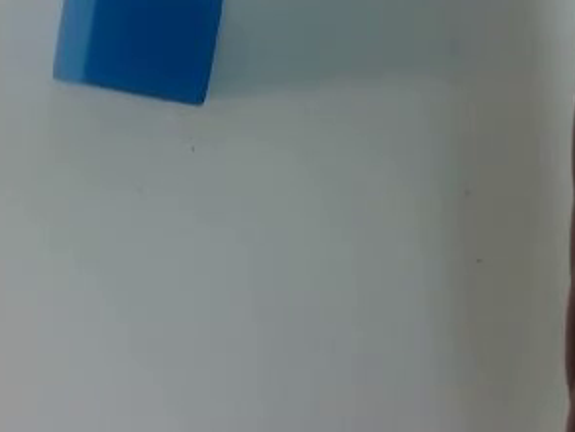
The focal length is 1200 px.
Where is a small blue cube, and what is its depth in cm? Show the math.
Position in the image: (136, 28)
Opposite edges: (60, 12), (217, 41)
Apparent span = √((217 − 60)² + (41 − 12)²) = 160 px
True span ≈ 3.7 cm
Depth = focal length × true span / apparent span = 1200 × 3.7 / 160 = 27.8 cm
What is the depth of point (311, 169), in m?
0.313
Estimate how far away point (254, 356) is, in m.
0.311
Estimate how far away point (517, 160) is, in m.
0.337
